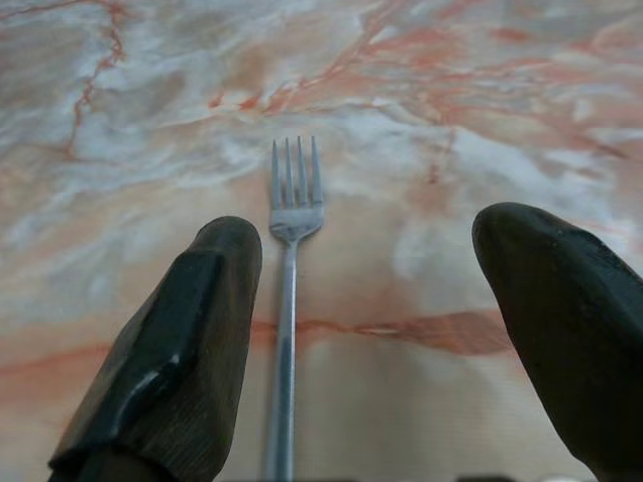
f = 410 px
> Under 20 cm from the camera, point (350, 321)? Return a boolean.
True
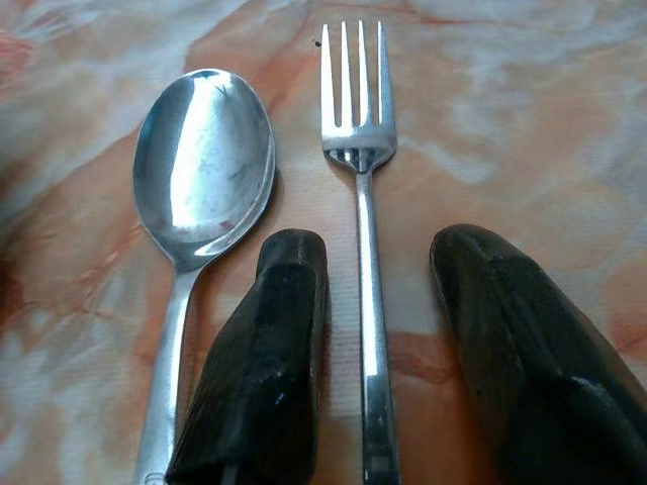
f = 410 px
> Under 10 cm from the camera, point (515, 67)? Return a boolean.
False
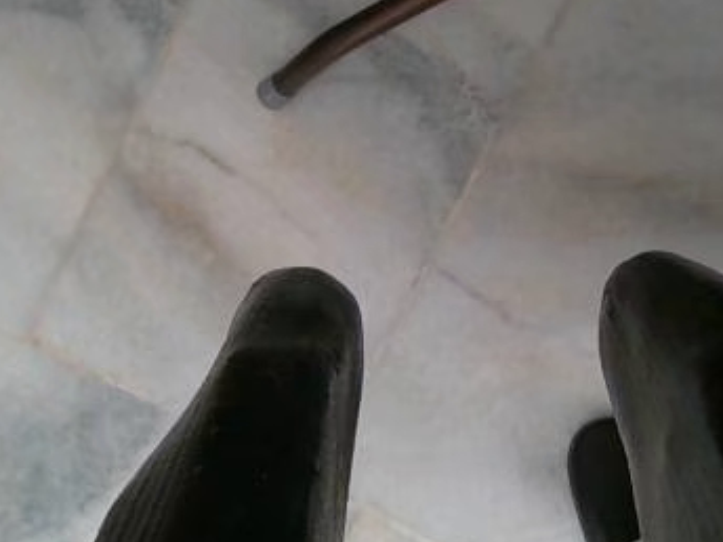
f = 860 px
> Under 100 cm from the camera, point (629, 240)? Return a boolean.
True
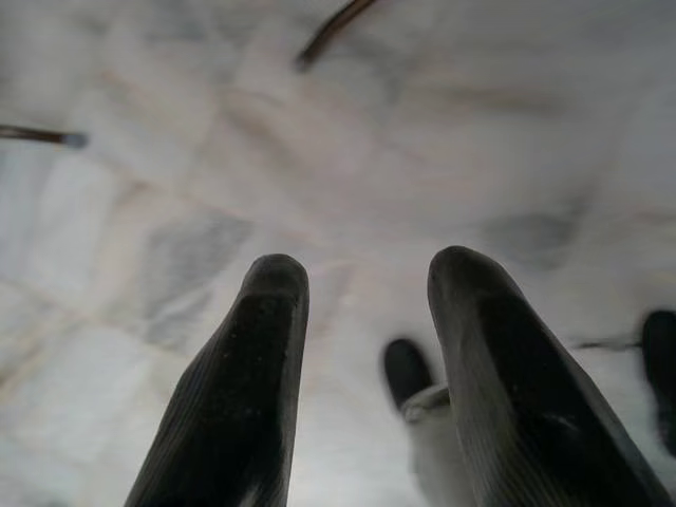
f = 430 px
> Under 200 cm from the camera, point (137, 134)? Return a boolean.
True
